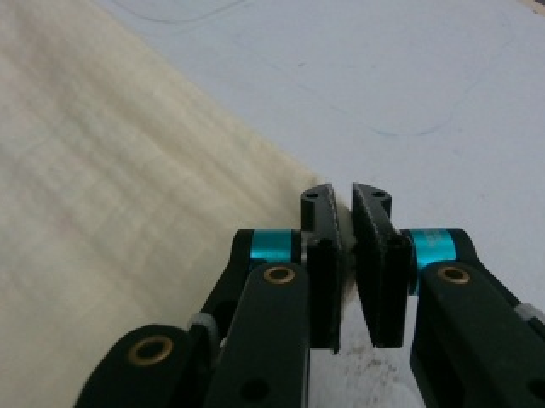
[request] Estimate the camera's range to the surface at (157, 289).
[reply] The camera is 10.3 cm from the surface at (157, 289).
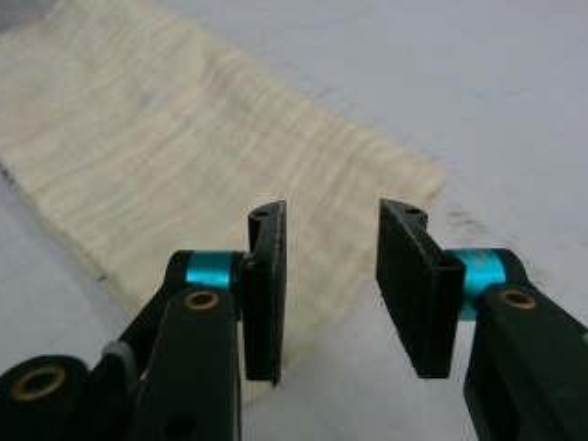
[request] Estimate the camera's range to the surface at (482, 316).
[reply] The camera is 7.0 cm from the surface at (482, 316).
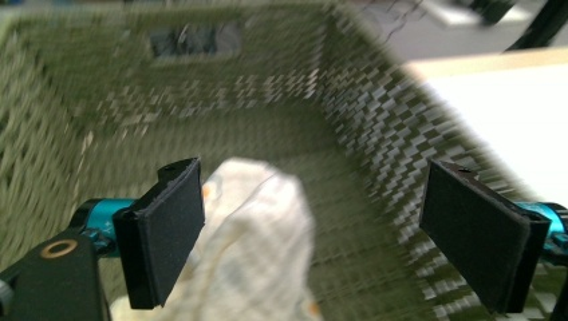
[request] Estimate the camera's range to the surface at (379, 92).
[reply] The camera is 21.8 cm from the surface at (379, 92).
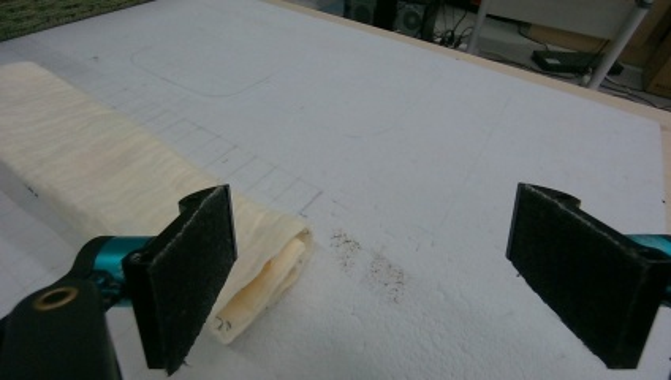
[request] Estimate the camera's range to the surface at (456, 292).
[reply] The camera is 18.1 cm from the surface at (456, 292).
